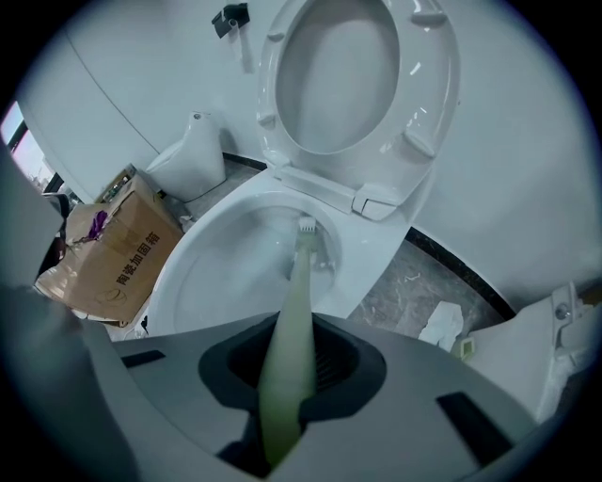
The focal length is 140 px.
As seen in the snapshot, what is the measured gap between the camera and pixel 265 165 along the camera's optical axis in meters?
1.037

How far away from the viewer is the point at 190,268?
0.266 metres

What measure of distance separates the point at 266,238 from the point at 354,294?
30.8cm

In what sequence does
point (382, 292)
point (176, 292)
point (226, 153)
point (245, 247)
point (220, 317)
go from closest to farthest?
point (176, 292) → point (220, 317) → point (245, 247) → point (382, 292) → point (226, 153)

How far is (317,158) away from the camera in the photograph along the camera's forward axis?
0.740 feet

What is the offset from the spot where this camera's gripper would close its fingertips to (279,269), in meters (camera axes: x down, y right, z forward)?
(0.033, -0.052, 0.353)

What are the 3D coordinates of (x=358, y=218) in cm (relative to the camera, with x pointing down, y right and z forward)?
(-4.5, 11.1, 24.6)

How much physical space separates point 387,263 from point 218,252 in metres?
0.358

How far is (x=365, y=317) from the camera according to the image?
18.85 inches

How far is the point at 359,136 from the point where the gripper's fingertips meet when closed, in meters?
0.277

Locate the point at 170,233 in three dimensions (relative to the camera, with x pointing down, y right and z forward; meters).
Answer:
(-0.054, -0.707, 0.636)

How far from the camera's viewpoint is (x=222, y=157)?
1001 millimetres

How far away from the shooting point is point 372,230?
0.230m

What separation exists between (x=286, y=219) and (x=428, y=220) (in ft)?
2.003

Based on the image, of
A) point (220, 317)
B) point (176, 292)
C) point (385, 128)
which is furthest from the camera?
point (220, 317)

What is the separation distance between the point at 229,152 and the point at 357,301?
1697 mm

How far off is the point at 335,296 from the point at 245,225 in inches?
11.39

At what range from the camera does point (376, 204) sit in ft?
0.679

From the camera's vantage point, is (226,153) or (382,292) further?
(226,153)

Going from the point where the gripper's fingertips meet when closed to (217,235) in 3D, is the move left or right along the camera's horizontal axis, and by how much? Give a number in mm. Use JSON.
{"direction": "left", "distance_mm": 184}

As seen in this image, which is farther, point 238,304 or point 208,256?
point 238,304

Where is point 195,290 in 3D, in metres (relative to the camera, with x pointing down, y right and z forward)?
(0.107, -0.234, 0.275)

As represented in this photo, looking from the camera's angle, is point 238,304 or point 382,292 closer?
point 238,304

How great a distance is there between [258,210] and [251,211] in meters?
0.019

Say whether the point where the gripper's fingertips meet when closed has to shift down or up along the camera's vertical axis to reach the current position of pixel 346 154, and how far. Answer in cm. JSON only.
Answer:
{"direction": "up", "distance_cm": 18.8}

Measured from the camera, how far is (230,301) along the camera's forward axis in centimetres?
33.6

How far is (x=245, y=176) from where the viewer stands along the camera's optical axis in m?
1.125
